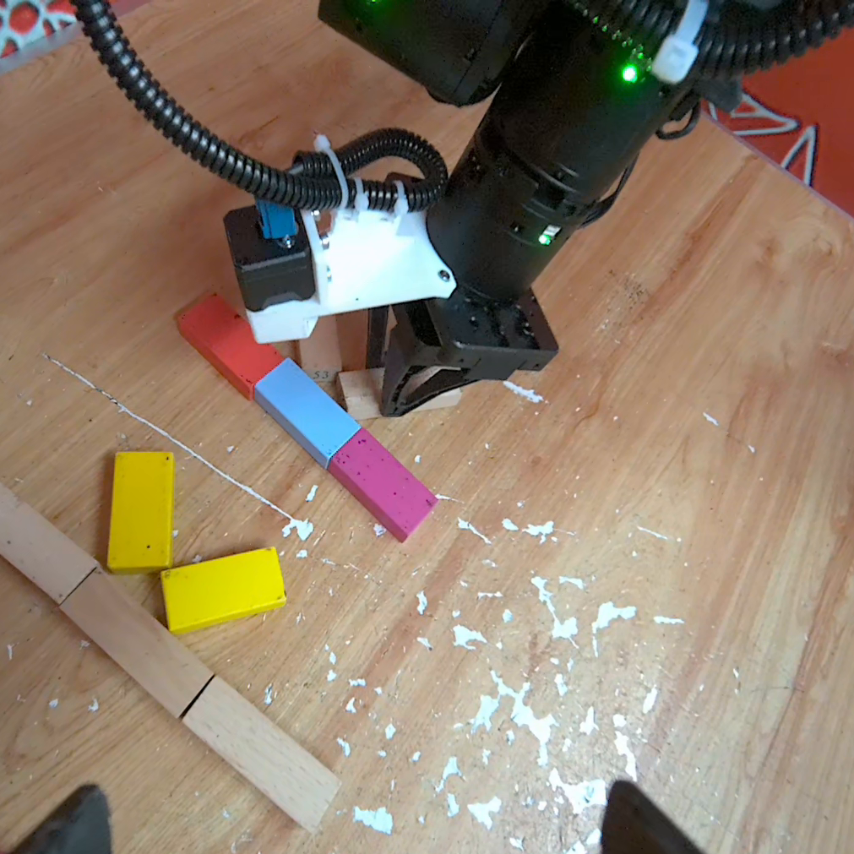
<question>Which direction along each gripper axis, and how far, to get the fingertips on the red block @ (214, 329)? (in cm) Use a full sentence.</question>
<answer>Getting the fingertips onto the red block @ (214, 329) requires moving 8.4 centimetres left, 1.5 centimetres up and 28.0 centimetres forward.</answer>
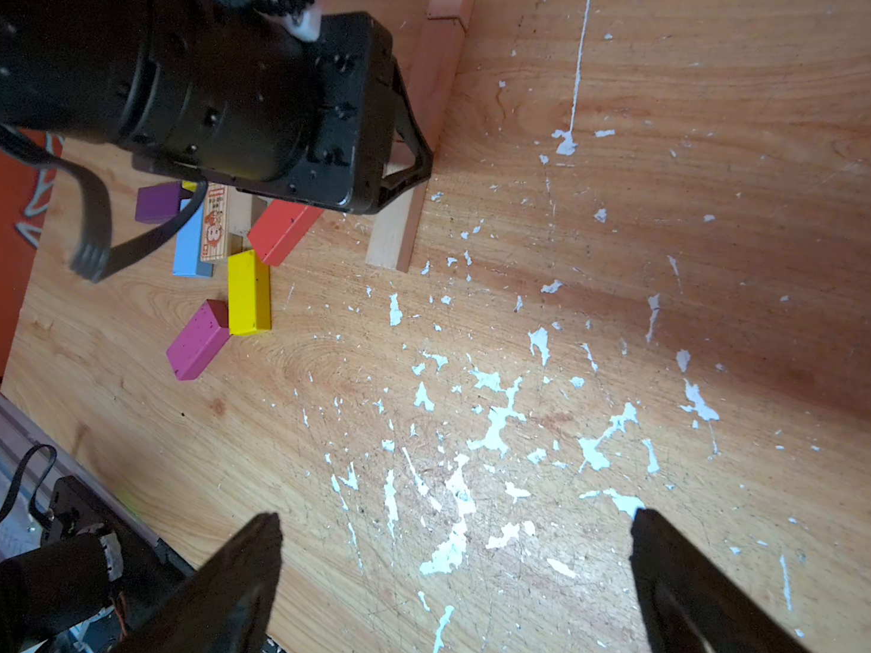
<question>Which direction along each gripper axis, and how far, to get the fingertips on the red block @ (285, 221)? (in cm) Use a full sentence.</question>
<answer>Getting the fingertips onto the red block @ (285, 221) requires moving 12.8 centimetres left, 0.9 centimetres up and 22.2 centimetres forward.</answer>
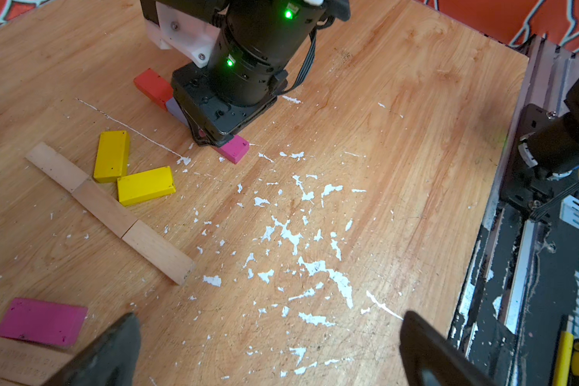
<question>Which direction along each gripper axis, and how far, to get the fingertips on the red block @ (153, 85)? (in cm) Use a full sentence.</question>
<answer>Getting the fingertips onto the red block @ (153, 85) requires moving 16.1 centimetres left, 3.1 centimetres up and 31.2 centimetres forward.</answer>
